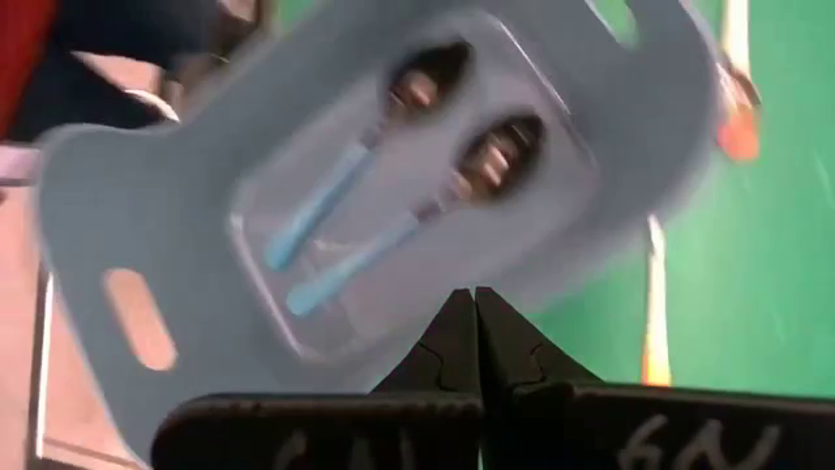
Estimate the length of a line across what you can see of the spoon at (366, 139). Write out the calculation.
Real size ~ 18.9 cm
Opposite edges: (269, 241), (462, 41)
Apparent size = sqrt((462 - 269)**2 + (241 - 41)**2) = 278 px
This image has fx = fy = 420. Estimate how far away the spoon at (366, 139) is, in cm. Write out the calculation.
Depth = focal length * real size / apparent size = 420 * 18.9 / 278 = 28.6 cm
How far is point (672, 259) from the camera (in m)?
0.230
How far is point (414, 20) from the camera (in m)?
0.279
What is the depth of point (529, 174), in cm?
24.5
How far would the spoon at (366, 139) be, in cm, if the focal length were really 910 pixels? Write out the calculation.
Depth = focal length * real size / apparent size = 910 * 18.9 / 278 = 61.9 cm
